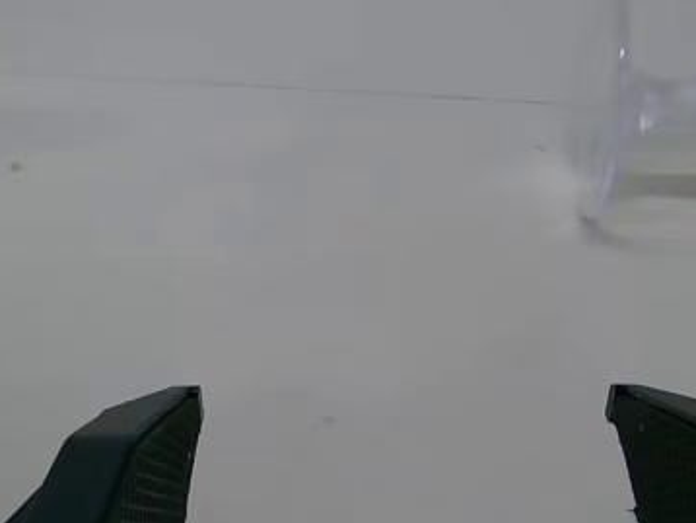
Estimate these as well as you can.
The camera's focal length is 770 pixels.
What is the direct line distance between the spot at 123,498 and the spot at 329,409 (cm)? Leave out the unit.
10.9

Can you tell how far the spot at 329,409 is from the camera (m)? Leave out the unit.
0.175

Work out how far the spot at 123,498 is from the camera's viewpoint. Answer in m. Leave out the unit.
0.068

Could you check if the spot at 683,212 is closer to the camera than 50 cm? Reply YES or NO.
YES

